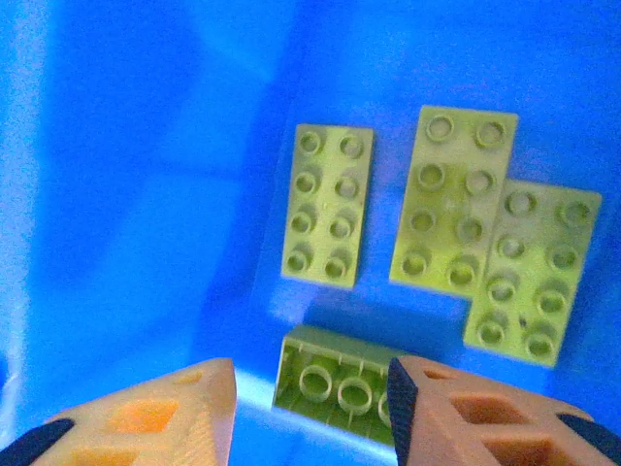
Question: Going sideways from the right border of the picture to the lime green lego located at 522,303, would the path cross the green brick located at 331,164's horizontal position?
Answer: No

Question: Is it untrue that the green brick located at 331,164 is not left of the lime green lego located at 522,303?
Answer: Yes

Question: Sweeping a ruler's edge bottom-to-top across the picture, which object does it meet first, the lime green lego located at 522,303 or the green brick located at 331,164?
Answer: The lime green lego

